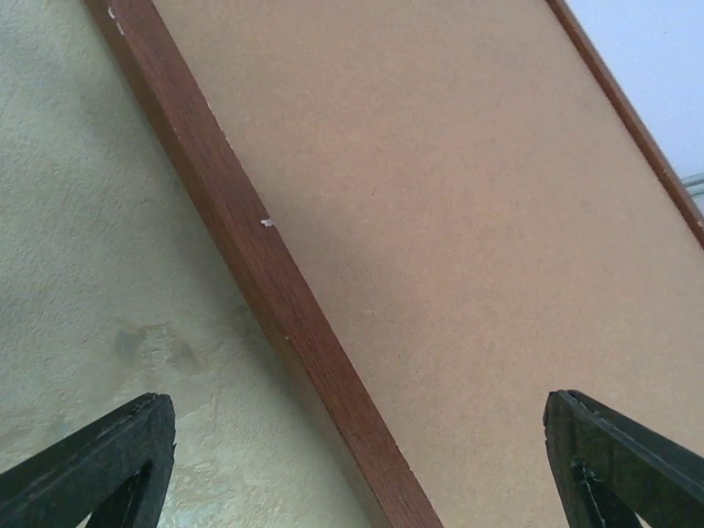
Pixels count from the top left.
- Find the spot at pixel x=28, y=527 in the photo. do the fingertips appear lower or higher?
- higher
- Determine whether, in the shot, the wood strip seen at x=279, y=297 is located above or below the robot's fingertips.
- above
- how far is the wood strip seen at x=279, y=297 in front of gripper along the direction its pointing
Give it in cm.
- approximately 4.8 centimeters
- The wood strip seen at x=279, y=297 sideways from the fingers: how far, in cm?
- left 2.5 centimeters
